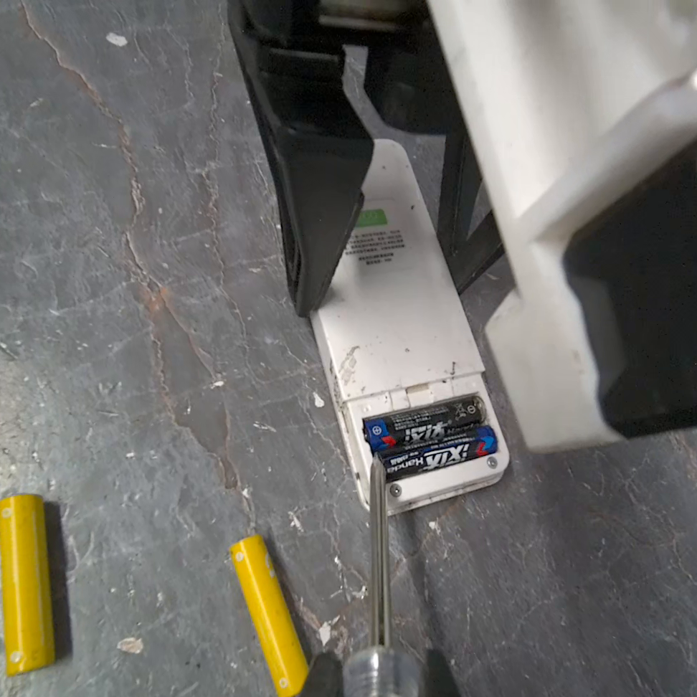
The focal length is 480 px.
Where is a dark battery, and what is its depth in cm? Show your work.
Pixel: (416, 425)
Endpoints: (365, 437), (484, 410)
Apparent span = √((484 - 365)² + (437 - 410)²) = 122 px
Real span ≈ 4.3 cm
Distance = focal length × real span / apparent span = 480 × 4.3 / 122 = 16.9 cm
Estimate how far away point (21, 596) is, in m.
0.126
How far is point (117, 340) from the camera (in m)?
0.164
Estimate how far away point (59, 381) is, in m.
0.155
